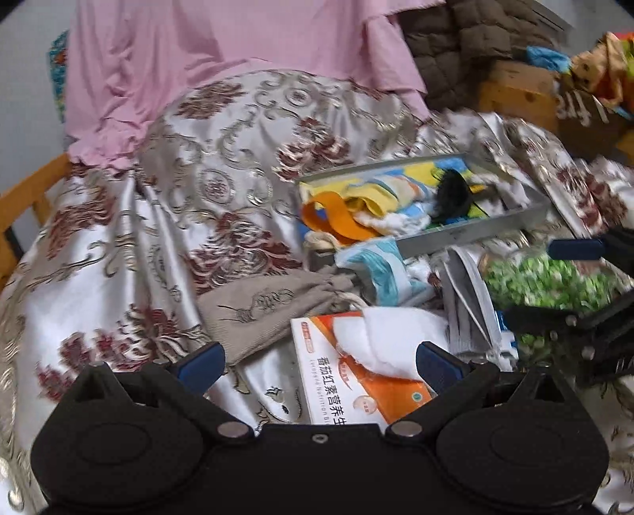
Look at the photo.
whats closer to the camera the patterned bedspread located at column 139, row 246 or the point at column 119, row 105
The patterned bedspread located at column 139, row 246

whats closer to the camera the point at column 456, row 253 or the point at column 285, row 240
The point at column 456, row 253

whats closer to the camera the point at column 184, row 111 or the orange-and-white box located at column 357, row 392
The orange-and-white box located at column 357, row 392

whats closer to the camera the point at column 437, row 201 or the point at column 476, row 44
The point at column 437, row 201

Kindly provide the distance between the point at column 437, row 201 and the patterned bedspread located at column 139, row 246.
Approximately 371 millimeters

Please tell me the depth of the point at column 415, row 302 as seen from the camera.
Approximately 274 millimeters

